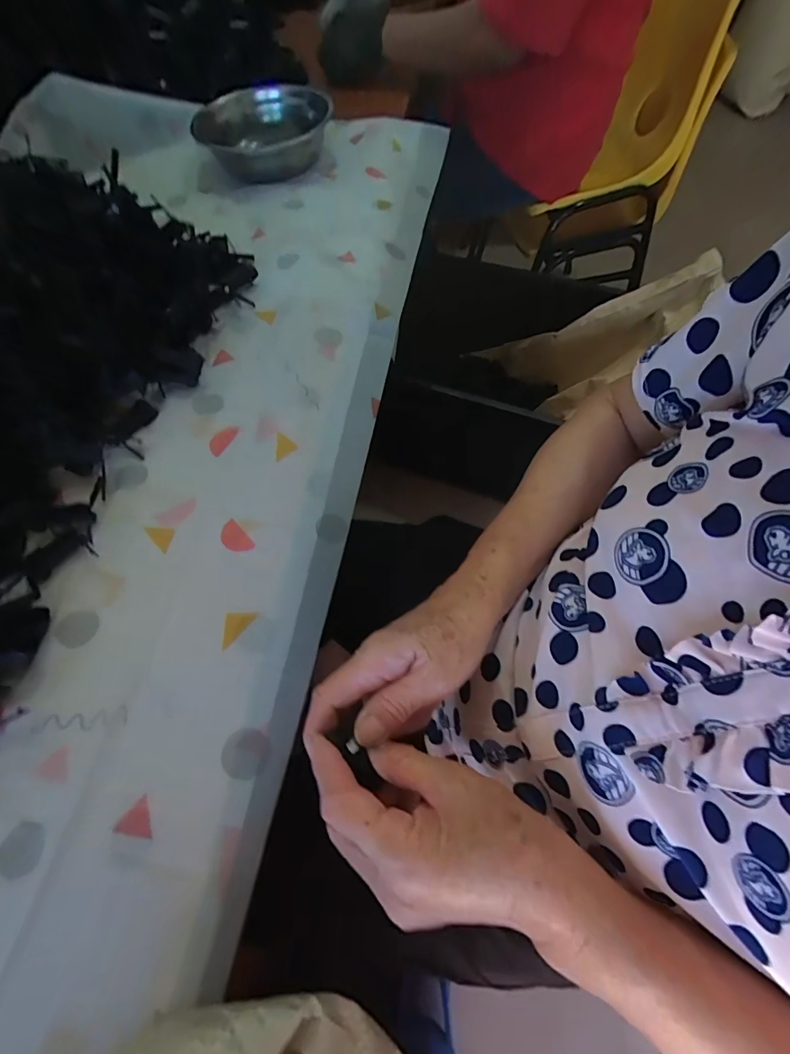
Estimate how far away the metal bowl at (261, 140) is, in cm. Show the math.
Endpoints: (190, 132), (324, 132)
Real span ≈ 21.0 cm
Span in pixels = 324 - 190 = 134 px
Focal length ≈ 440 px
Depth = focal length · real span / span in pixels = 440 · 21.0 / 134 = 69.0 cm
